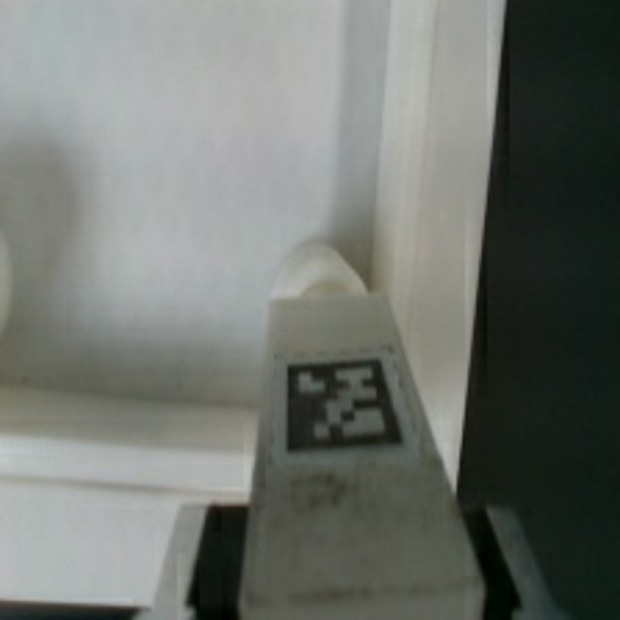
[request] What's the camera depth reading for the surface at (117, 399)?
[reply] 14.8 centimeters
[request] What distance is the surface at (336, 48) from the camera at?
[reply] 14.7 centimeters
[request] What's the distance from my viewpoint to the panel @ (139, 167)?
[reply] 14.3 centimeters
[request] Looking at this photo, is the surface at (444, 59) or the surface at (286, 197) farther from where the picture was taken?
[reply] the surface at (286, 197)
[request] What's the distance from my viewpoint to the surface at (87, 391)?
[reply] 14.8 centimeters
